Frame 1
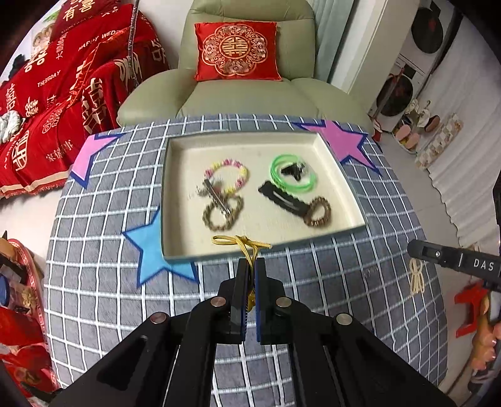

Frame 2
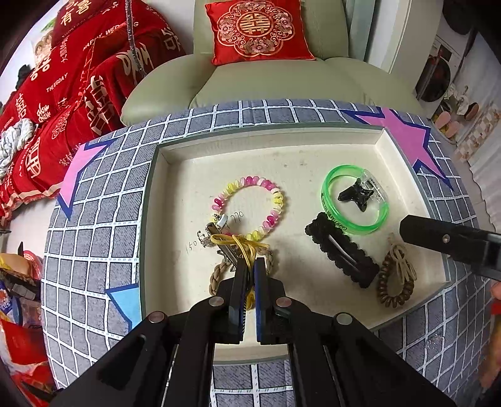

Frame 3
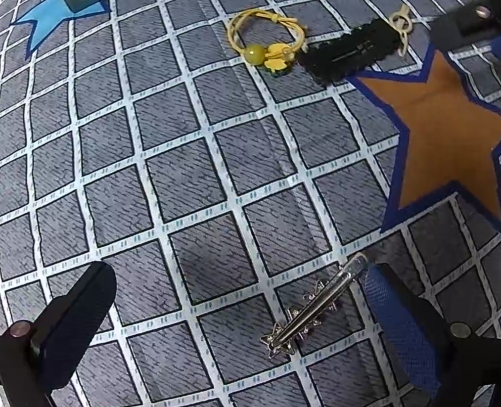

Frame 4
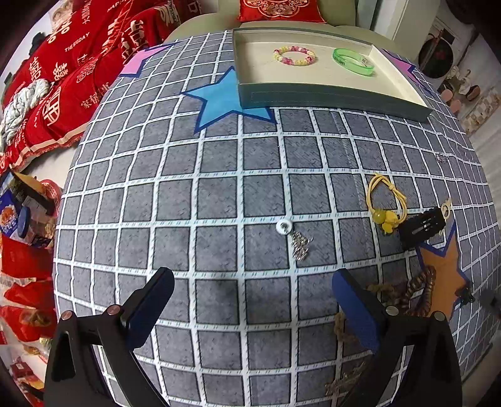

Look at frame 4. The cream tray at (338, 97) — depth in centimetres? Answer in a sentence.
It's 17.3 centimeters away.
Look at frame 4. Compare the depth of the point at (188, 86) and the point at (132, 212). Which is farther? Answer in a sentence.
The point at (188, 86) is deeper.
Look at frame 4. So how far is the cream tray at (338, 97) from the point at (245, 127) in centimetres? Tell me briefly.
11.3 centimeters or so.
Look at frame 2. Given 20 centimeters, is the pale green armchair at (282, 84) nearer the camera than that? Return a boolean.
False
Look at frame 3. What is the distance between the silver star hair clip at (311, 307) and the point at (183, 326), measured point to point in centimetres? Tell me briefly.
Approximately 6.1 centimeters.
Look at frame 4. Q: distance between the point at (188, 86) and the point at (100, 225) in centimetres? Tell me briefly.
About 20.7 centimeters.
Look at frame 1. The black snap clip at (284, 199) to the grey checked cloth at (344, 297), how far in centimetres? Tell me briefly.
Best guess: 17.3 centimeters.
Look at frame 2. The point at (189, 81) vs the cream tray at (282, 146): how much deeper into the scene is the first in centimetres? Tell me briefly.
Looks like 25.3 centimeters.
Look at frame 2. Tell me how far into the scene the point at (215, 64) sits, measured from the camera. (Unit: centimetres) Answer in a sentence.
The point at (215, 64) sits about 59.1 centimeters away.
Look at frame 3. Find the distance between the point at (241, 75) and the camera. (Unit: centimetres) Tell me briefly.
Around 17.1 centimeters.
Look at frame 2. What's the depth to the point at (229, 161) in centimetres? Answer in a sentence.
It's 21.1 centimeters away.
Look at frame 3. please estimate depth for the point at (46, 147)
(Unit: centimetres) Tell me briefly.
Looks like 16.1 centimeters.
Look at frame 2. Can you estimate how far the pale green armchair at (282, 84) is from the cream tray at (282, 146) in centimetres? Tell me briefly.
Close to 37.6 centimeters.
